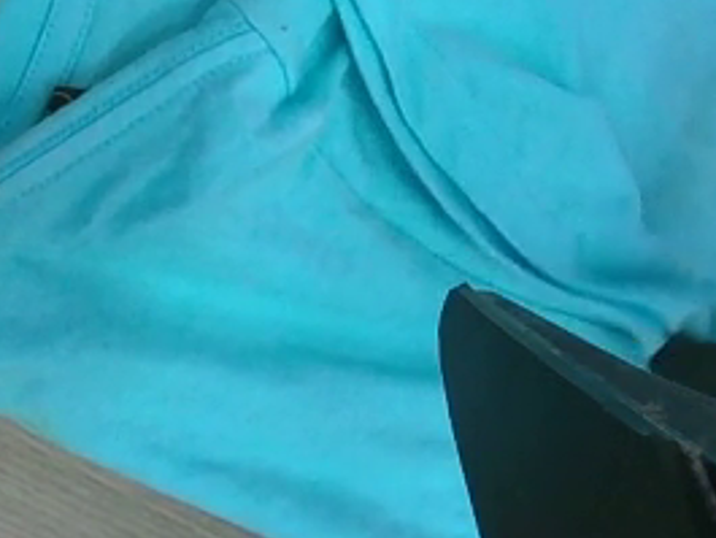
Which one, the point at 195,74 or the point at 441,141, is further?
the point at 441,141

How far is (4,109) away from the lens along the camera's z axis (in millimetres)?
226

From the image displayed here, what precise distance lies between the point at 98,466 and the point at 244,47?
0.106 meters

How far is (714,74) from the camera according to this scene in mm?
354

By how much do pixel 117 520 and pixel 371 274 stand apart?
3.51 inches

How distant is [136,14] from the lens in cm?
24.2

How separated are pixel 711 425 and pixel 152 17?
0.588 ft

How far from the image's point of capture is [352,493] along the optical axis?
28.7 cm

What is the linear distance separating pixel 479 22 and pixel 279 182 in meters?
0.078

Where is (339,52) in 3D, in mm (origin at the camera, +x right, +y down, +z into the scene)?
(-5, -53, 263)

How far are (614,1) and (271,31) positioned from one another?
0.126 metres

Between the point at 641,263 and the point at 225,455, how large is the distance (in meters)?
0.142

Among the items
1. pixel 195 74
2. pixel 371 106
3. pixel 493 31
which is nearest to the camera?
pixel 195 74

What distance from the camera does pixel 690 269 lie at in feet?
1.174

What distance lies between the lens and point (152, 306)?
246 millimetres

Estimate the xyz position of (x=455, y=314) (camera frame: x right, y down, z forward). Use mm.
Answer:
(13, 6, 151)

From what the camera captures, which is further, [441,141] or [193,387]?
[441,141]

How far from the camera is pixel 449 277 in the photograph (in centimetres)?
29.6

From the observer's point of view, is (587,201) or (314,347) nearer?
(314,347)

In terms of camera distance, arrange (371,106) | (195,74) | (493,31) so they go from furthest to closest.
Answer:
(493,31), (371,106), (195,74)

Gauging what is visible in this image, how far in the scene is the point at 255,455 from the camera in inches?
10.52

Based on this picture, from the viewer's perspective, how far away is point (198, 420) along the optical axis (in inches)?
10.00

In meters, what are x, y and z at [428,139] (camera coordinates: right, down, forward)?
(0.017, -0.034, 0.280)
